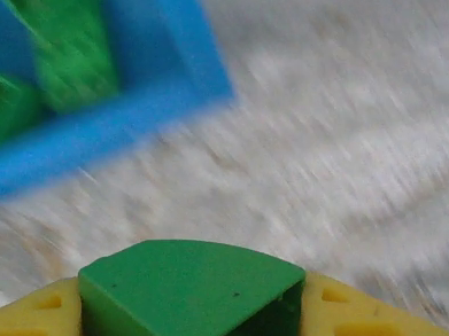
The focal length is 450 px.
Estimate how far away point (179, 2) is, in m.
0.12
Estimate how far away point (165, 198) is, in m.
0.22
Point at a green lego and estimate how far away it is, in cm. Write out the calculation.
Pixel: (190, 322)
Edges: (83, 324), (299, 324)
Size in the image = 299 - 83 = 216 px
Real size ~ 3.5 cm
Depth = focal length * real size / size in the image = 450 * 3.5 / 216 = 7.3 cm
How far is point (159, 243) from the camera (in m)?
0.09
